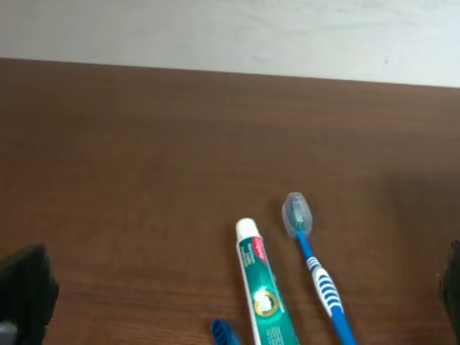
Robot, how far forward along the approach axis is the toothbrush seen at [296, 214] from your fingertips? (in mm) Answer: About 192 millimeters.
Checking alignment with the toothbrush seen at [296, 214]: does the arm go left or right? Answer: Right, that's it.
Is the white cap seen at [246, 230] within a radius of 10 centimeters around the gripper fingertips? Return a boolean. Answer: false
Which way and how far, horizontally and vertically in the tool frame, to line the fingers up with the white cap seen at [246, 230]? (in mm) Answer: Aligning the claw with the white cap seen at [246, 230] in the gripper frame takes 4 millimeters to the left and 139 millimeters down.
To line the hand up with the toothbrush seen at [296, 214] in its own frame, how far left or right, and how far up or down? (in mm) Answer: Move the gripper 37 millimeters to the right and 141 millimeters down.
